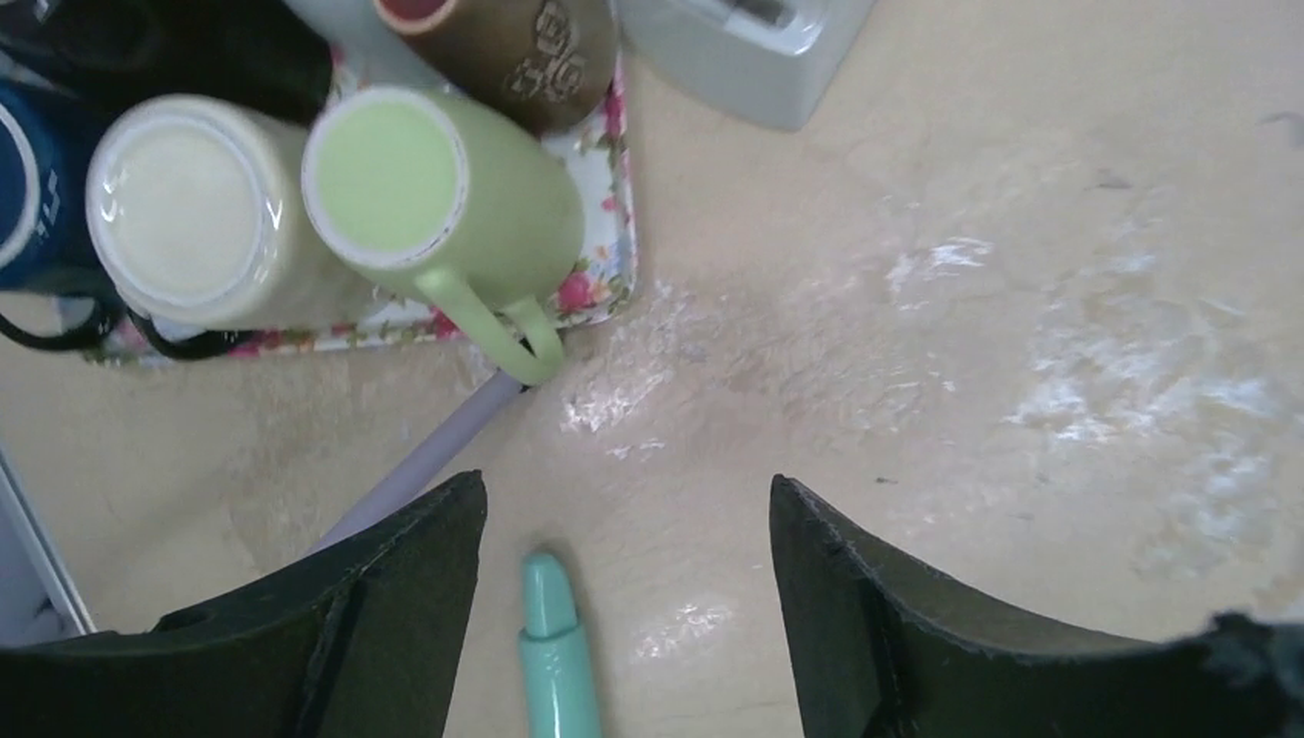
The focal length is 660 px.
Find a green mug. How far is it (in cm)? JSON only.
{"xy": [446, 208], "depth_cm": 20.7}
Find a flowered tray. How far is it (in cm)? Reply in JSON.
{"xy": [591, 299], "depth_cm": 30.5}
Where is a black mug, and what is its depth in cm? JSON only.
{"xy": [128, 53], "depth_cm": 22.9}
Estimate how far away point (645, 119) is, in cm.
29.8
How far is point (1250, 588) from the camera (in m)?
0.28
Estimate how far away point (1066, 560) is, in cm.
29.3
